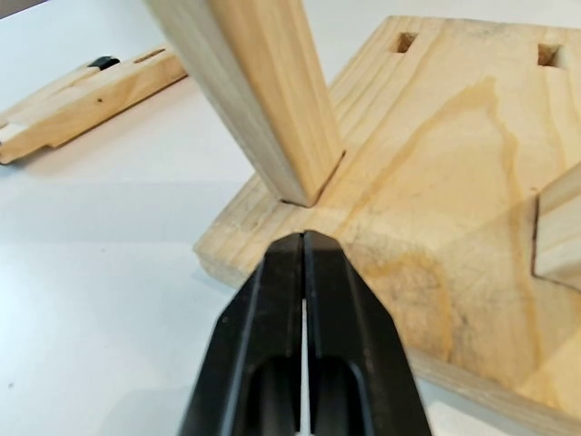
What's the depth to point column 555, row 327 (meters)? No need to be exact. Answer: Approx. 0.08 m.
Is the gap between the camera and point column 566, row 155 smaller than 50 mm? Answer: No.
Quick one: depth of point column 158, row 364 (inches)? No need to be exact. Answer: Approx. 4 in.
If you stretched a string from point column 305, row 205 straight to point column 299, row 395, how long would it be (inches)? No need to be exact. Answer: Approx. 3 in.
